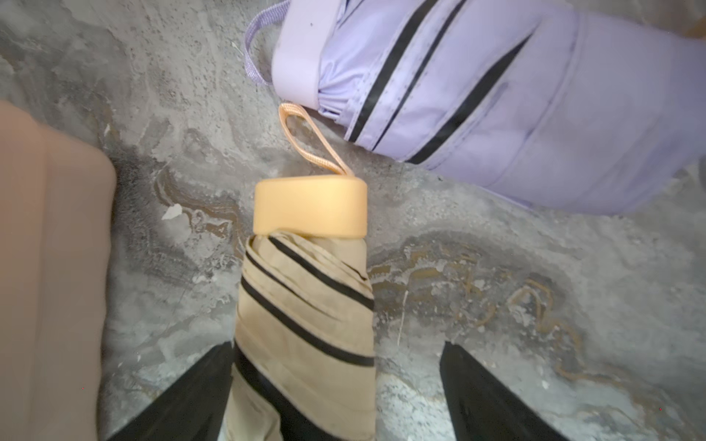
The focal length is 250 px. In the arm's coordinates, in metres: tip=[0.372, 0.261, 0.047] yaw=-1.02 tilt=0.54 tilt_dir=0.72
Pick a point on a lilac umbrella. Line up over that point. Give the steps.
Lilac umbrella: pixel (497, 94)
Spot straight below the gripper: (346, 326)
Error right in the image ≈ 0.055 m
Error up in the image ≈ 0.090 m
Image right, in the arm's axes = (cos(yaw), sin(yaw)) = (cos(-1.02), sin(-1.02)) = (0.523, -0.852)
Image up, in the arm's axes = (-sin(yaw), cos(yaw)) = (0.852, 0.523)
Move = error right * image right + error up * image up = 0.055 * (0.523, -0.852) + 0.090 * (0.852, 0.523) = (0.105, 0.000) m
New position = tip + move = (0.372, 0.261) + (0.105, 0.000) = (0.477, 0.261) m
Distance to move = sqrt(0.105^2 + 0.000^2) = 0.105 m
Lined up to begin with (within 0.02 m)? 0.105 >= 0.02, so no
